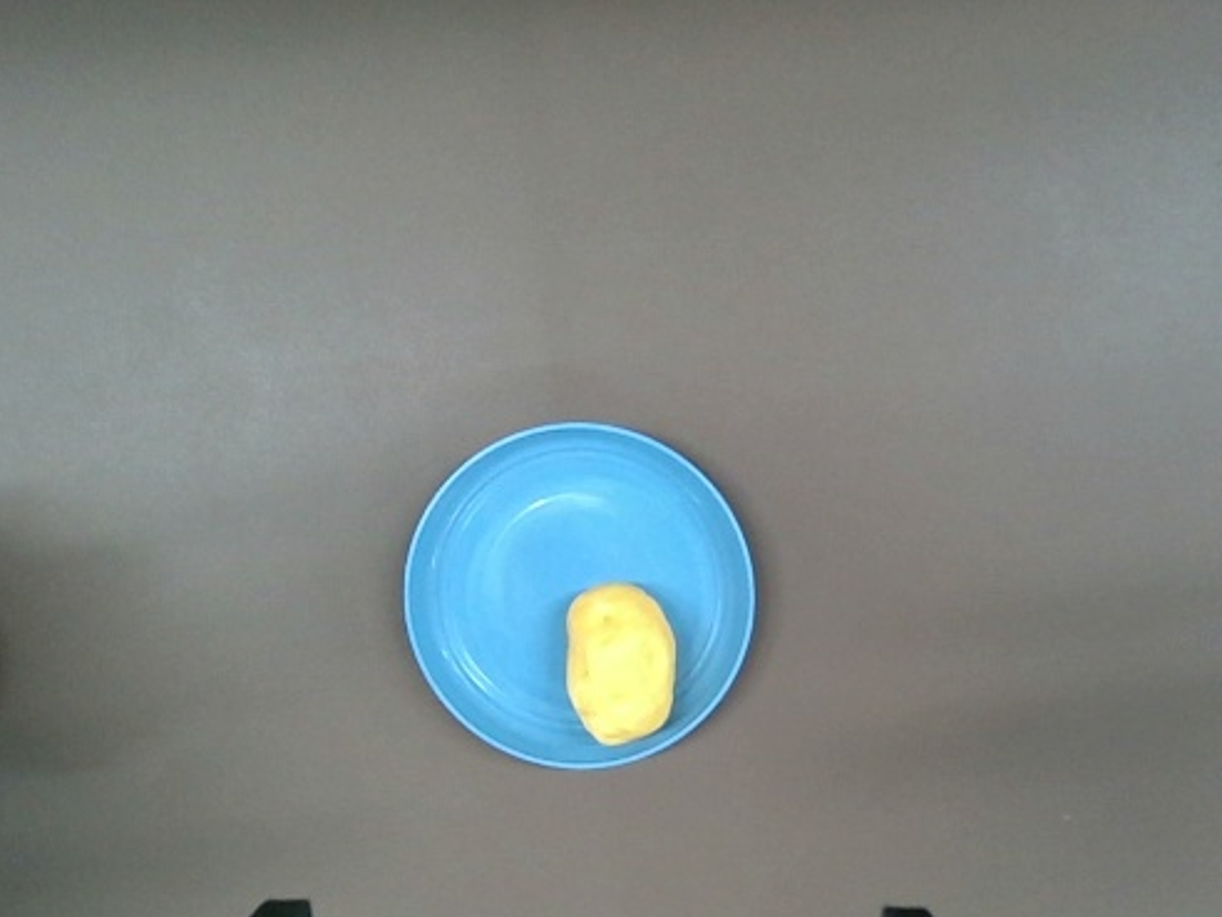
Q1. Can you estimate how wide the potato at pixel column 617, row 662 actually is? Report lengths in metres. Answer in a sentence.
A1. Width-wise, the potato at pixel column 617, row 662 comes in at 0.060 m.

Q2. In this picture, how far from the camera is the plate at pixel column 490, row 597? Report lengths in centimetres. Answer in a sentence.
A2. The camera is separated from the plate at pixel column 490, row 597 by 56.3 cm.

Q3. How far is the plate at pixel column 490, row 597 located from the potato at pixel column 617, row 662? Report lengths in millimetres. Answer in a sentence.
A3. The 3D distance between the plate at pixel column 490, row 597 and the potato at pixel column 617, row 662 comes to 93 mm.

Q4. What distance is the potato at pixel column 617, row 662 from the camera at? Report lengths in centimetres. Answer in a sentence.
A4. From the lens, the potato at pixel column 617, row 662 is about 52.3 cm away.

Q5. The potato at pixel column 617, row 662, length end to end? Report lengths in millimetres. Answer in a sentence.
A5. The maximum extent of the potato at pixel column 617, row 662 is roughly 90 mm.

